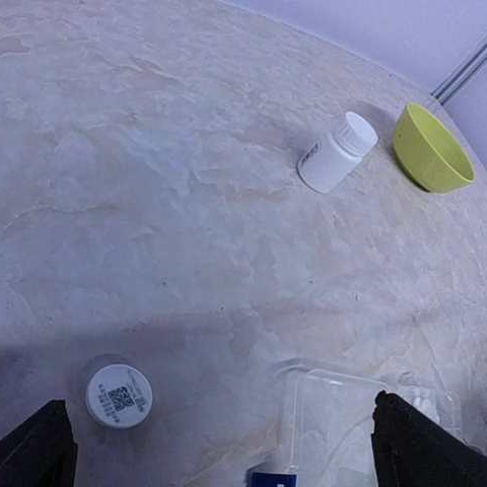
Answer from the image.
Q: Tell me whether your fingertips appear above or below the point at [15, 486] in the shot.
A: The fingertips appear above the point at [15, 486] in the shot.
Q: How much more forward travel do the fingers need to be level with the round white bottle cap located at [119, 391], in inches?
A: Estimated 1.0 in.
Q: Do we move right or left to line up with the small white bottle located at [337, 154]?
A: Easy: right.
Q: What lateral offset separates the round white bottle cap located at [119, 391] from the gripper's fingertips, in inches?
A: For the round white bottle cap located at [119, 391]: 1.5 in to the left.
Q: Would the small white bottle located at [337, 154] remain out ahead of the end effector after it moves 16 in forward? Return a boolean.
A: false
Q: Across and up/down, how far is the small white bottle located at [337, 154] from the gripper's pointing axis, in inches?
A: To center the small white bottle located at [337, 154] on the tool axis, the gripper moves 3.1 in to the right and 1.6 in up.
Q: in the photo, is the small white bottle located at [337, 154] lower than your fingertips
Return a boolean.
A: False.
